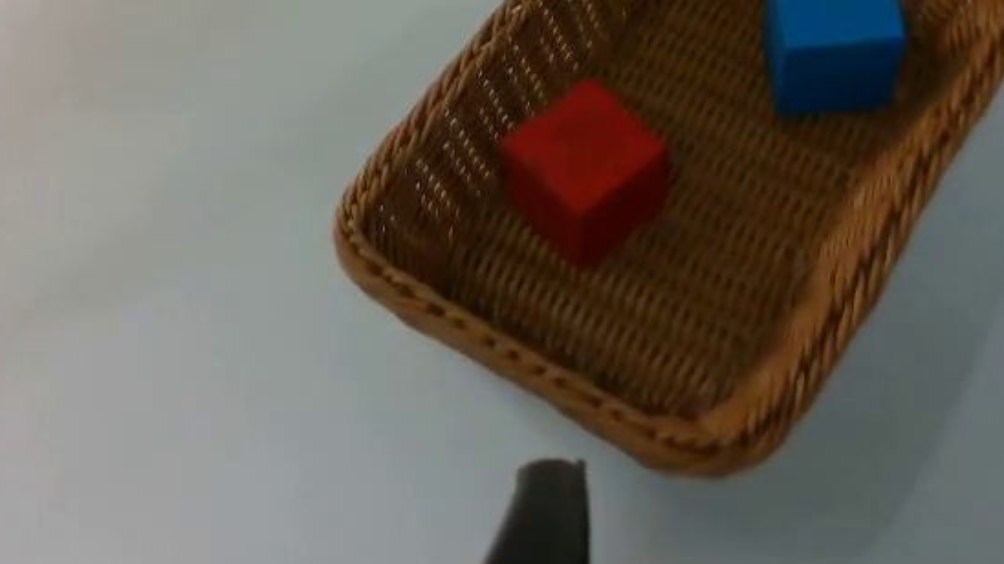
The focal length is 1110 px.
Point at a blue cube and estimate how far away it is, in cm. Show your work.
Location: (836, 41)
Opposite edges: (765, 40), (902, 27)
Size in pixels = √((902 − 765)² + (40 − 27)²) = 138 px
Actual size ≈ 5.8 cm
Depth = focal length × actual size / size in pixels = 1110 × 5.8 / 138 = 46.7 cm
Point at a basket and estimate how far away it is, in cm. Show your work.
Location: (689, 350)
Opposite edges: (503, 4), (903, 244)
Size in pixels = √((903 − 503)² + (244 − 4)²) = 466 px
Actual size ≈ 19.6 cm
Depth = focal length × actual size / size in pixels = 1110 × 19.6 / 466 = 46.7 cm
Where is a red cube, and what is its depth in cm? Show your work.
Location: (589, 167)
Opposite edges: (532, 119), (639, 225)
Size in pixels = √((639 − 532)² + (225 − 119)²) = 151 px
Actual size ≈ 6.6 cm
Depth = focal length × actual size / size in pixels = 1110 × 6.6 / 151 = 48.5 cm
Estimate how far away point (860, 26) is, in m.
0.467
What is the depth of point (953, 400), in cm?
45.1
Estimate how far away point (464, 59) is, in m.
0.472
